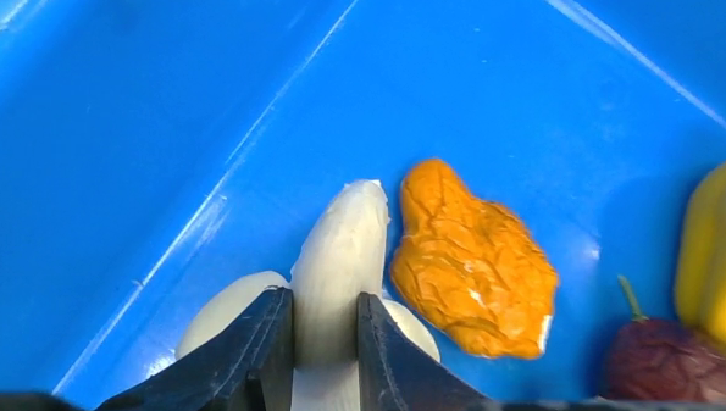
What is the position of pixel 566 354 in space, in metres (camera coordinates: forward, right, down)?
(0.234, 0.090, 0.066)

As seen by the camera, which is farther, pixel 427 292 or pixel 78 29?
pixel 427 292

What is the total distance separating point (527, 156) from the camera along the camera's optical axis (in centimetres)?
24.9

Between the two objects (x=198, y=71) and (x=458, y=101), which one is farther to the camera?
(x=458, y=101)

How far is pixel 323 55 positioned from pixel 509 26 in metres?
0.090

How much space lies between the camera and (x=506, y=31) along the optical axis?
25.8 centimetres

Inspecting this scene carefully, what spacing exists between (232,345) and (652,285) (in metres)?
0.217

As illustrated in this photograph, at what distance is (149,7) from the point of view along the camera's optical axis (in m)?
0.134

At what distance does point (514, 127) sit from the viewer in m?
0.250

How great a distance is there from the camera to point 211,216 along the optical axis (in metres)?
0.222

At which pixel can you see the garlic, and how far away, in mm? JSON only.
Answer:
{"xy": [339, 243], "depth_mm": 140}

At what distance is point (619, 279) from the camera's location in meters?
0.244

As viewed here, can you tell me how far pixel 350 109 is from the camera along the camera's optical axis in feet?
0.786

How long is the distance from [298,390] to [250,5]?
124 mm

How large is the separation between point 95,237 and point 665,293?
0.243m

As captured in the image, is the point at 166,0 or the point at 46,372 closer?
the point at 166,0

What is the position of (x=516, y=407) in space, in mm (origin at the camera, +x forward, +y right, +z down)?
(33, 10, 13)

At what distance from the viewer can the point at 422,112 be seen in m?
0.245

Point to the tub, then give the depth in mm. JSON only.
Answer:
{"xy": [61, 127], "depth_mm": 130}
